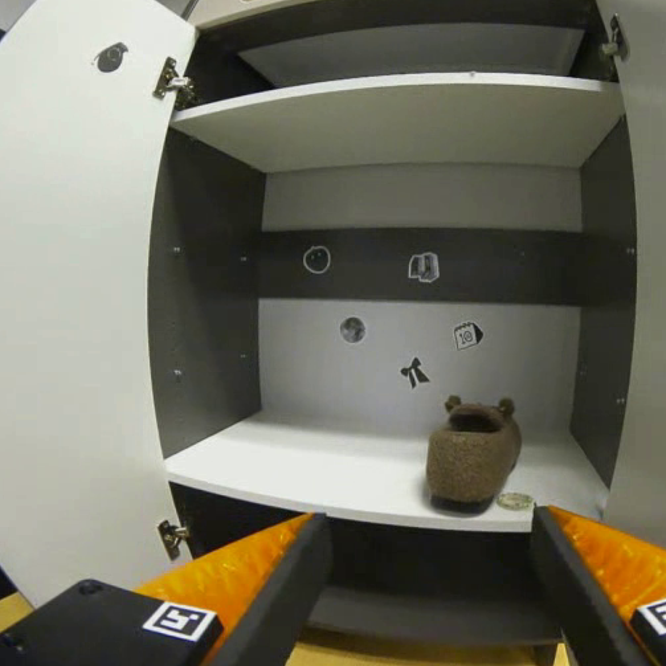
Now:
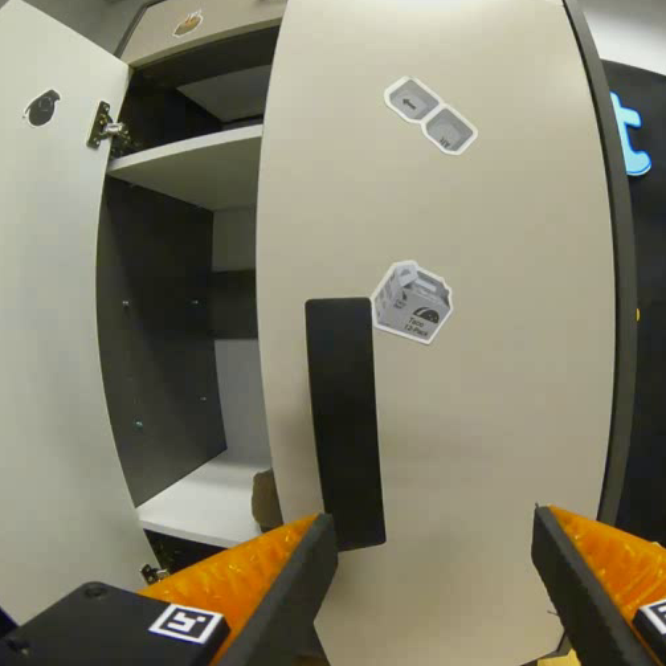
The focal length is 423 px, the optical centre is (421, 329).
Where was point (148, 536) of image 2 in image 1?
[173, 490]
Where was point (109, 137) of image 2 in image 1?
[174, 89]
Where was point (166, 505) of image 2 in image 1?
[194, 458]
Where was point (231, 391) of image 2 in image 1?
[270, 350]
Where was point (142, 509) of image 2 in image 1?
[170, 460]
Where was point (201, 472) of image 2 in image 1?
[234, 429]
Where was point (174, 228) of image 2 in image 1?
[227, 186]
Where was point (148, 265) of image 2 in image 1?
[202, 218]
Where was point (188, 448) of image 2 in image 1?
[224, 402]
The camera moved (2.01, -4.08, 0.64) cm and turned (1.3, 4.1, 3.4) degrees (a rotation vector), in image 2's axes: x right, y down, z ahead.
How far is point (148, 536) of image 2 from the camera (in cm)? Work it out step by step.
Same point in image 1: (173, 490)
Lens distortion: too large to triangulate
Estimated depth ≈ 37.4 cm
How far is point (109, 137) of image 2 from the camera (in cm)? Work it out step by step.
Same point in image 1: (174, 89)
Lens distortion: too large to triangulate
Estimated depth ≈ 31.0 cm
